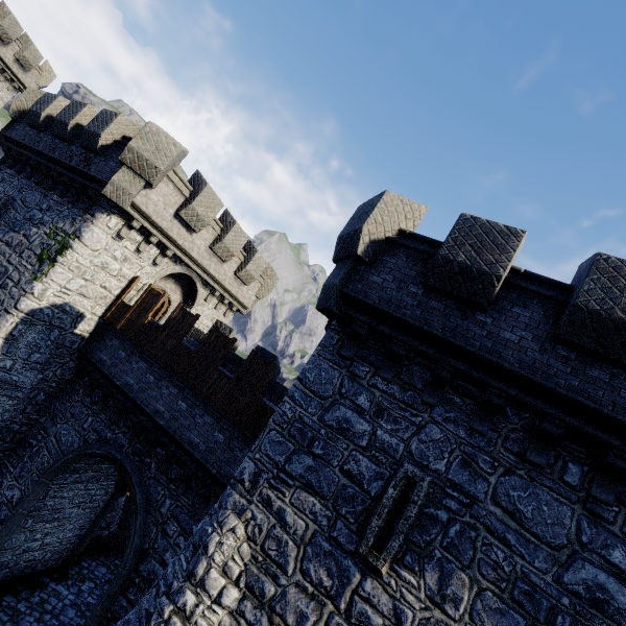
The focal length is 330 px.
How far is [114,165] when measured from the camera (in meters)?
12.8

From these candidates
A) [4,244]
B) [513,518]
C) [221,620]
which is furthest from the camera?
[4,244]

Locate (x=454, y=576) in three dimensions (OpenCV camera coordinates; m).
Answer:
(2.41, 4.47, 5.58)

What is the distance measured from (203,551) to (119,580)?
593 cm

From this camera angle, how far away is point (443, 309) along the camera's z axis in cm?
701

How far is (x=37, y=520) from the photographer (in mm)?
12892

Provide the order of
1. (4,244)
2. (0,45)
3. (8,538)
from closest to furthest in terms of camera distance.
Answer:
(8,538) → (4,244) → (0,45)

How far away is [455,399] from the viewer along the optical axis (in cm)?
669

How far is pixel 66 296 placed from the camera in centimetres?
1270

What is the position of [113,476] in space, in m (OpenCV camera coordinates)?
(-8.94, 7.32, 15.08)

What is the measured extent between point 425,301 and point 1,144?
2158 cm

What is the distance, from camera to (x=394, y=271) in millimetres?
7687

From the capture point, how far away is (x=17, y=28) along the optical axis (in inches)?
1057

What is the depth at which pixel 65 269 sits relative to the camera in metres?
12.3

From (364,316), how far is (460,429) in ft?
9.80

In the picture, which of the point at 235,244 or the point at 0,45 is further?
the point at 0,45

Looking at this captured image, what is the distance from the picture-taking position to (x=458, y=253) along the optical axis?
686 centimetres

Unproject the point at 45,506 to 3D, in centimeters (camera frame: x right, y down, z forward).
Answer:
(-1024, 742, 1294)

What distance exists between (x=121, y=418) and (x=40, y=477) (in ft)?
12.1

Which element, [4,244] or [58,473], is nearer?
[58,473]

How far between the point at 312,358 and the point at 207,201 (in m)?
10.1

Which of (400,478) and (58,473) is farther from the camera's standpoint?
(58,473)

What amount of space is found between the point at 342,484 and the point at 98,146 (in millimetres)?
14738
